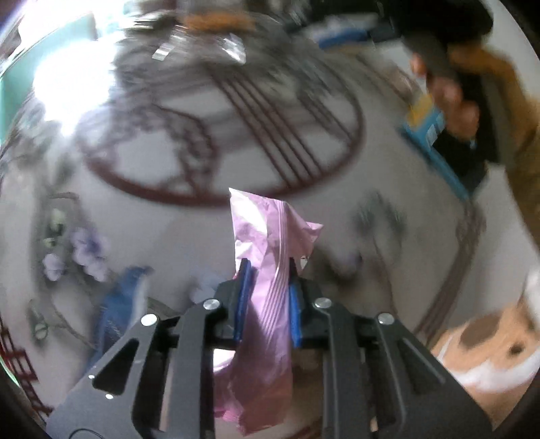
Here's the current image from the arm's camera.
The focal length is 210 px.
Prompt: What's the depth to point [225, 102]?
A) 8 inches
B) 14 inches
Response: A

Prompt: does point [225, 343] exceed 3.3 inches in distance from the camera
A) No
B) Yes
Response: A

Prompt: Find the depth of the pink wrapper at [270, 236].
A) 21 inches
B) 4 inches
C) 2 inches
D) 10 inches
Response: B

Prompt: Estimate the camera's range to point [403, 169].
A) 33 inches
B) 10 inches
C) 5 inches
D) 18 inches
Response: B

